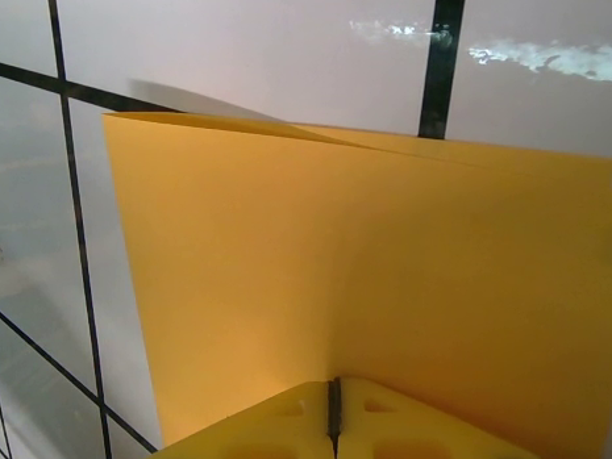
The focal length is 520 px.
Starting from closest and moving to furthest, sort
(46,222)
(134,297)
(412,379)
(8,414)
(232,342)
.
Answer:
1. (412,379)
2. (232,342)
3. (134,297)
4. (46,222)
5. (8,414)

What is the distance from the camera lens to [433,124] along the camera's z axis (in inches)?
2.68

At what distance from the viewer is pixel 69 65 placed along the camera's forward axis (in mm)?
124

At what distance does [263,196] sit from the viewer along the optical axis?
91 mm

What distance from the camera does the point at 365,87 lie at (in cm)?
7.3

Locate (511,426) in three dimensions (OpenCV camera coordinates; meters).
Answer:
(0.029, 0.028, 0.074)

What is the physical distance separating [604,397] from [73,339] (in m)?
0.15

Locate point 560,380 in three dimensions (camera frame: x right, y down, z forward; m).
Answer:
(0.033, 0.020, 0.067)

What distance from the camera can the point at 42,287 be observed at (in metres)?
0.17

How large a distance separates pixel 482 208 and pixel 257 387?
0.208ft

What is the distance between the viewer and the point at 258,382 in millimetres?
107

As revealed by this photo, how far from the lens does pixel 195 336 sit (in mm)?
116

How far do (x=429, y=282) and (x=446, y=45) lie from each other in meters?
0.03

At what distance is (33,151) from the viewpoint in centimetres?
14.9

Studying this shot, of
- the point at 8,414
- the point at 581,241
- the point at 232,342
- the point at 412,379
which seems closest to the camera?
the point at 581,241

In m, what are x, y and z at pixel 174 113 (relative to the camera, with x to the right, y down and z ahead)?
(-0.026, -0.023, 0.103)

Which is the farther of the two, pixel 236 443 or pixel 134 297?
pixel 134 297

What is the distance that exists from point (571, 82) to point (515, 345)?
35 mm

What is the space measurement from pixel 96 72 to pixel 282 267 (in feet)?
0.21

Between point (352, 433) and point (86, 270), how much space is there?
105 millimetres

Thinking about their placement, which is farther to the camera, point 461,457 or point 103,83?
point 103,83

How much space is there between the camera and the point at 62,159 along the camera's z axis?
5.48 inches

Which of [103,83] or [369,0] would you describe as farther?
[103,83]
